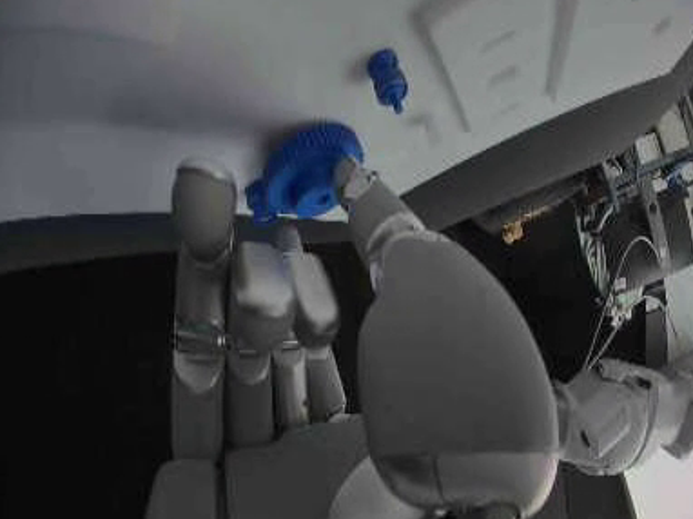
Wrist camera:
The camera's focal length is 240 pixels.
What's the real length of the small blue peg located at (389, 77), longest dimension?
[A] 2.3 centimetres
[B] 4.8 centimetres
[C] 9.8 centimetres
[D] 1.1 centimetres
[A] 2.3 centimetres
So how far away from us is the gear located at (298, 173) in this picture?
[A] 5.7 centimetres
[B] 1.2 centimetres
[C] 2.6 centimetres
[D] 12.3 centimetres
[D] 12.3 centimetres
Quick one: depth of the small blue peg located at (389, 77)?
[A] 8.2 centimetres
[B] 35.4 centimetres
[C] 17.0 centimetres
[A] 8.2 centimetres
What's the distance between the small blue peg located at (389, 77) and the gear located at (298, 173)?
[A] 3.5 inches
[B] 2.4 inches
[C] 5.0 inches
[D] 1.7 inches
[B] 2.4 inches
